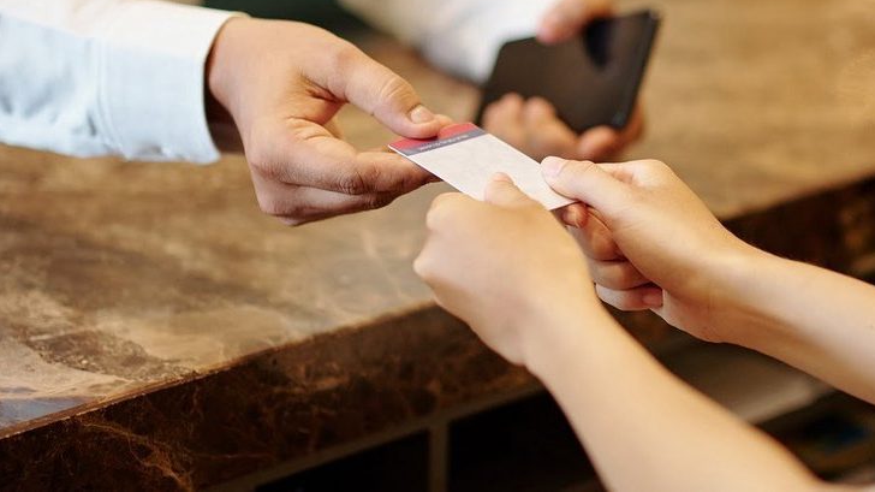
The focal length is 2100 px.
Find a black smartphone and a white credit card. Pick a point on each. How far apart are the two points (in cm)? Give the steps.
Black smartphone: pixel (581, 71), depth: about 134.5 cm
White credit card: pixel (477, 162), depth: about 106.2 cm
Offset across the image: about 7.7 cm
Depth offset = 134.5 - 106.2 = 28.3 cm
Distance = sqrt(offset across the image^2 + depth offset^2) = sqrt(7.7^2 + 28.3^2) = 29.3 cm
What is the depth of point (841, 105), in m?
1.44
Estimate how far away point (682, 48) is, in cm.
155.6
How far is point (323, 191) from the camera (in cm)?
107.9
